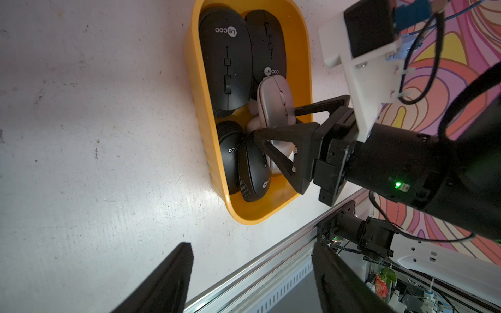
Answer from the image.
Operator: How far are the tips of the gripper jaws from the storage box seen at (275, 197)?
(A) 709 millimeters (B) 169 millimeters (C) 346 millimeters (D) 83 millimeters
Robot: B
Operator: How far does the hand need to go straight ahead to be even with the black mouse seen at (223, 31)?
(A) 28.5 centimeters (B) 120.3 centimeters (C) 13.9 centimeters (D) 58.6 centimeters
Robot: C
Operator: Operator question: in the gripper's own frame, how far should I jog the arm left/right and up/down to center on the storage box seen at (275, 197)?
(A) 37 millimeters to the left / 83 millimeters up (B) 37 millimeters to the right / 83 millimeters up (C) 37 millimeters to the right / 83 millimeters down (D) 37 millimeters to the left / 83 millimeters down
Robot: C
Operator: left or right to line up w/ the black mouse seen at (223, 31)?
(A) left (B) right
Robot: A
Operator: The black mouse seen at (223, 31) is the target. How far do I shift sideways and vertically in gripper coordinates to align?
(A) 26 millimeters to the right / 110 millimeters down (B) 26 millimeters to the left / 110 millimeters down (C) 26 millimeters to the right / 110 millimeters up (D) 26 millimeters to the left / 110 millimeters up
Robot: D
